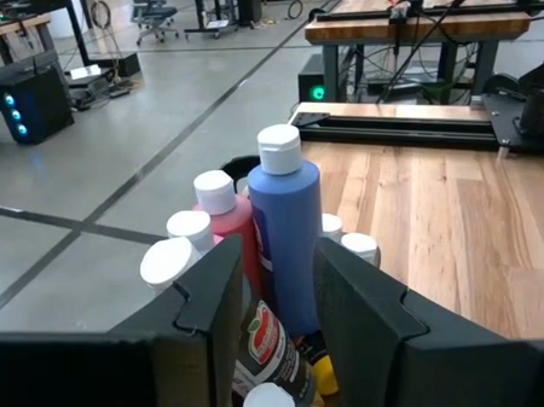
Determine if the end effector, advanced 3.3 centimetres along its pointing direction, would still be short of the printed label at (262, 347). Answer in JSON. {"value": true}
